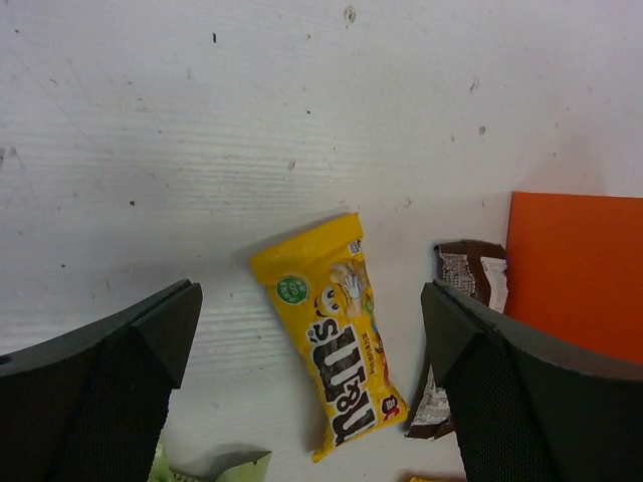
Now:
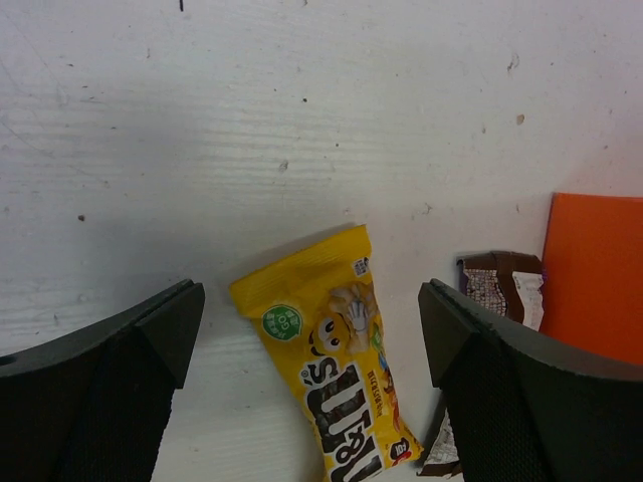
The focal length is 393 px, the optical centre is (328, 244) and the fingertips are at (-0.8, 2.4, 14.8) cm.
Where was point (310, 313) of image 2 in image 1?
[315, 282]
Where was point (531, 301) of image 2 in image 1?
[497, 281]
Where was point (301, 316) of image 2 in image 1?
[308, 285]
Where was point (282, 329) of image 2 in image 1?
[293, 295]
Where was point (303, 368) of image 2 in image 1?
[310, 328]
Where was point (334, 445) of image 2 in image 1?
[335, 395]
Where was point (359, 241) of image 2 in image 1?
[353, 227]
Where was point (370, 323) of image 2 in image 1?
[363, 294]
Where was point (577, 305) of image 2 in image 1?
[534, 284]
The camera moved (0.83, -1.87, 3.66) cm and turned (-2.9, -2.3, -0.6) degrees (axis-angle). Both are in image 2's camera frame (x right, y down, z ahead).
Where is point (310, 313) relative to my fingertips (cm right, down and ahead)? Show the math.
Same point in image 1: (315, 282)
Lens distortion: small
With the camera's turn undone = (315, 282) rotated by (2.9, 2.3, 0.6) degrees = (331, 262)
Shift in y = 262 - 313 = -51 px
Pixels from centre = 262 - 244 = 18 px
Depth = (focal length * move down - pixels from centre * move ahead) / shift = (393 * (-1.87) - 18 * 3.66) / (-51) = (-734.91 - 65.88) / (-51) = -800.79 / (-51) = 15.7 cm
Right of the camera = (x - centre x) * depth / focal length = (310 - 328) * 15.7 / 393 = -0.7 cm
Down from the camera = (y - centre y) * depth / focal length = (313 - 244) * 15.7 / 393 = 2.8 cm
Offset = (right, down, depth) - fingertips = (-0.7, 2.8, 15.7) - (-0.8, 2.4, 14.8) = (0.1, 0.4, 0.9) cm
Between the fingers? yes
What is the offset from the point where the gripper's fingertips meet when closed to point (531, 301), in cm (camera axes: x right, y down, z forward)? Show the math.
Same point in image 1: (497, 281)
Lens distortion: small
With the camera's turn undone = (497, 281) rotated by (2.9, 2.3, 0.6) degrees = (515, 263)
Shift in y = 263 - 301 = -38 px
Pixels from centre = 263 - 244 = 19 px
Depth = (focal length * move down - pixels from centre * move ahead) / shift = (393 * (-1.87) - 19 * 3.66) / (-38) = (-734.91 - 69.54) / (-38) = -804.45 / (-38) = 21.2 cm
Right of the camera: about 11.1 cm
Down from the camera: about 3.1 cm
Offset = (right, down, depth) - fingertips = (11.1, 3.1, 21.2) - (-0.8, 2.4, 14.8) = (11.9, 0.7, 6.4) cm
Between the fingers? no
